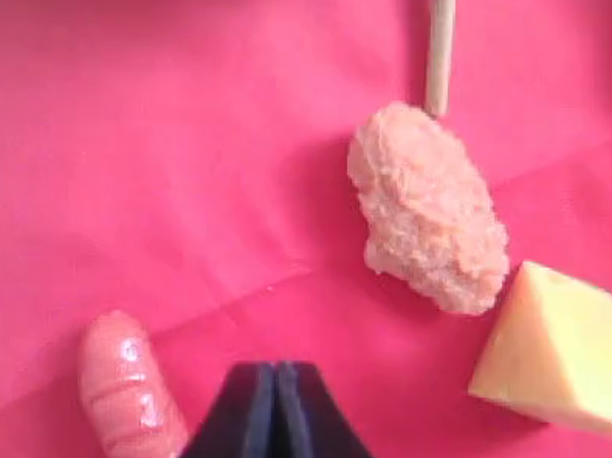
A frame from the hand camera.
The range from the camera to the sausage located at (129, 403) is 9.3 inches.
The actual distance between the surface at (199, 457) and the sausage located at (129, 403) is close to 6.2 inches.
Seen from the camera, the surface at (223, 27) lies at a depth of 9.4 inches.
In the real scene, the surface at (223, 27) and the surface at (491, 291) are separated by 4.6 inches, point to point.
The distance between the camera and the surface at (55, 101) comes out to 9.5 inches.
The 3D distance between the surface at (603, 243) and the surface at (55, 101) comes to 7.1 inches.
